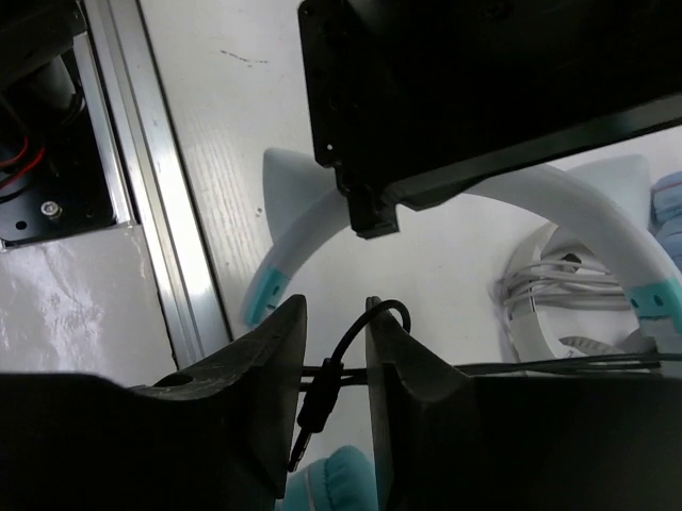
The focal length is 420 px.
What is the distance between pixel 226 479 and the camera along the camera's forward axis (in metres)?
0.064

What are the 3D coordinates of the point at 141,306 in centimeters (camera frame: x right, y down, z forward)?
(-14.4, 3.7, 28.7)

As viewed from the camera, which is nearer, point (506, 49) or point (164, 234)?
point (506, 49)

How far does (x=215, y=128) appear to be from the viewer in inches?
13.37

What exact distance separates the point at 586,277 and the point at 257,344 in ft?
1.185

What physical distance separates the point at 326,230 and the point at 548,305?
310mm

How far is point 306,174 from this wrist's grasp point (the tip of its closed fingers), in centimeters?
7.0

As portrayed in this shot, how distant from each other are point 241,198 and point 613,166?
9.95 inches

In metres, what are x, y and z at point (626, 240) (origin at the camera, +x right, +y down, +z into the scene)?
(0.103, -0.005, 0.155)

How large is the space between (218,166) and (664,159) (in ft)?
1.726

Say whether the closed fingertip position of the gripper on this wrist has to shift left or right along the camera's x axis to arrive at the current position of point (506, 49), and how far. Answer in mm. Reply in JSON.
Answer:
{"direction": "right", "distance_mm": 33}

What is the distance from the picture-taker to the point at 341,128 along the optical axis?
0.095 m

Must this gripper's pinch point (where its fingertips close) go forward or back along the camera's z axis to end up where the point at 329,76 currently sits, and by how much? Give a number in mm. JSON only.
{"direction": "back", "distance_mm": 50}

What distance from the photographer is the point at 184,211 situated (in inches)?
12.47

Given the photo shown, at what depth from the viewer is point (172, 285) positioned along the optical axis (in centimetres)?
30.1

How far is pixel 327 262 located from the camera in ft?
1.127

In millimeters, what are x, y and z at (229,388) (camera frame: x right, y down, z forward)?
(-20, 23, 69)

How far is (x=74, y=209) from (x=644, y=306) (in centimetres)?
33.3

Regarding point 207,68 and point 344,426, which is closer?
point 344,426

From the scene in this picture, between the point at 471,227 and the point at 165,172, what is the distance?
0.887 ft

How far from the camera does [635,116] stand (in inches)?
2.75

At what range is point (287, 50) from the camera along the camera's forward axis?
0.377 meters

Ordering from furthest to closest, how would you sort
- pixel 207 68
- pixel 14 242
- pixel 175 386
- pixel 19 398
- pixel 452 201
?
pixel 452 201
pixel 207 68
pixel 14 242
pixel 175 386
pixel 19 398

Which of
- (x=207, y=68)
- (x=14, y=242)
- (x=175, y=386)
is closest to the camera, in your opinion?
(x=175, y=386)

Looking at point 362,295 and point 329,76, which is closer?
point 329,76

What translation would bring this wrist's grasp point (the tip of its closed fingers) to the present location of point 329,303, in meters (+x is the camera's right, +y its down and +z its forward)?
(-0.011, 0.022, 0.187)

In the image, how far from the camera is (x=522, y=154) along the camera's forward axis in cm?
8.0
